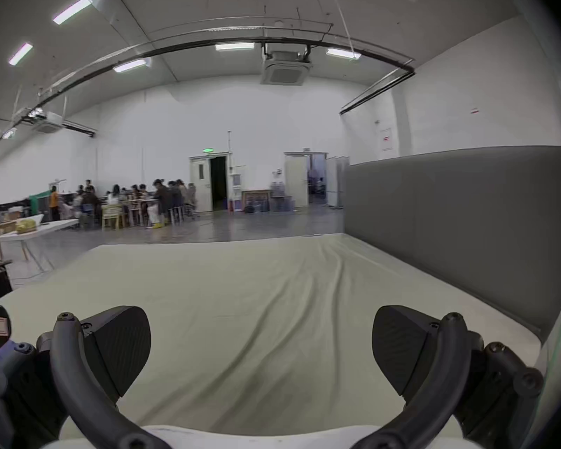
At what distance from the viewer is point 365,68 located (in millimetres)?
5772

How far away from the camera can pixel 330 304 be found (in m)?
0.60

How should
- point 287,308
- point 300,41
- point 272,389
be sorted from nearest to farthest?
point 272,389 < point 287,308 < point 300,41

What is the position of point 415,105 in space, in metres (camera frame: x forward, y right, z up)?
(5.812, 5.498, 4.526)

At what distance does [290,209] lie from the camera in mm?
6795

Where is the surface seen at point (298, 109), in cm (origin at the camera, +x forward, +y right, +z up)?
(696.3, 79.4, 449.5)

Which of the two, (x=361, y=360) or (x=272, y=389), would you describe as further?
(x=361, y=360)

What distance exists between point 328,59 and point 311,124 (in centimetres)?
267.5

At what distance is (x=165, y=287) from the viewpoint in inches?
27.04

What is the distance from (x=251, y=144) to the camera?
691.7cm

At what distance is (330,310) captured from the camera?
0.57m

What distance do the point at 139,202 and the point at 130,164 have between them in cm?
311.5

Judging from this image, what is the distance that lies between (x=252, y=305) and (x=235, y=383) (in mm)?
301

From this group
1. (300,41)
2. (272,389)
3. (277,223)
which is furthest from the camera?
(277,223)

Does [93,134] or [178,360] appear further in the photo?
[93,134]

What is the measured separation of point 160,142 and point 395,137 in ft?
29.95

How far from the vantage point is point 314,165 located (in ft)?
25.87

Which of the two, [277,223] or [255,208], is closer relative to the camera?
[277,223]

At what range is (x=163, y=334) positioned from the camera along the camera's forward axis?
42.9 centimetres

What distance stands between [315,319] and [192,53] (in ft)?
24.30

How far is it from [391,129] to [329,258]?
8155mm

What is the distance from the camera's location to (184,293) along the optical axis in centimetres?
65.7

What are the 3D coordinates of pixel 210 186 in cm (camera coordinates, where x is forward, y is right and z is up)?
(694.6, -254.9, 138.4)
